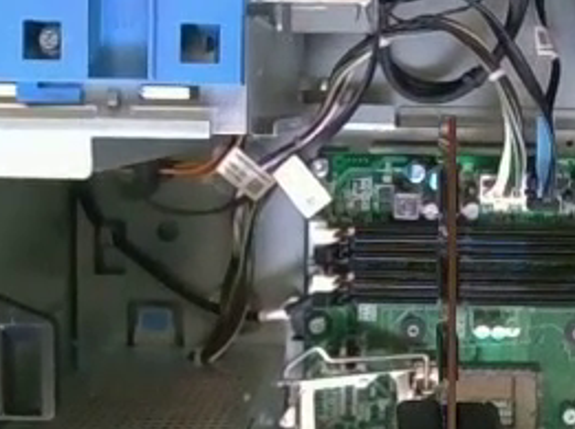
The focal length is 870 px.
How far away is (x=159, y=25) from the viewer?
0.781 ft

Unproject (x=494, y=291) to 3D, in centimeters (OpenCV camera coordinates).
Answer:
(9.3, 3.4, 38.4)

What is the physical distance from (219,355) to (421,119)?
0.460 feet

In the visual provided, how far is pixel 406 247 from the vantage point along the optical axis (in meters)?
0.386

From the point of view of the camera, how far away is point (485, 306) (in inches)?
15.38

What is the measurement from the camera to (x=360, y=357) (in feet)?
1.272

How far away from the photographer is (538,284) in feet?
1.249

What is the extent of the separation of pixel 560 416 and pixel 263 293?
0.485 feet

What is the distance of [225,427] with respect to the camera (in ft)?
1.032

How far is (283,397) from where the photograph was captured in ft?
1.263

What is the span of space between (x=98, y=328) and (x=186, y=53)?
0.696 ft

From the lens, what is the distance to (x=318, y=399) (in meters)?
0.407

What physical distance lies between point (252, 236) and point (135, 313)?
6.7cm

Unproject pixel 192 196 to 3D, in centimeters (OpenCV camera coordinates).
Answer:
(-4.3, -0.9, 40.9)

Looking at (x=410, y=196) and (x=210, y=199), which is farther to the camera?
(x=210, y=199)

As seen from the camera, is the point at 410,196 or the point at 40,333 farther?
the point at 410,196

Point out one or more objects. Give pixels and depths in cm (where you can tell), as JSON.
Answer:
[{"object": "ram", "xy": [450, 265]}, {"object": "blue bracket", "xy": [95, 20], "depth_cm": 24.4}]

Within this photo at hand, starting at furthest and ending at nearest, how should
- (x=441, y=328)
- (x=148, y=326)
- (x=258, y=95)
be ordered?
1. (x=148, y=326)
2. (x=441, y=328)
3. (x=258, y=95)
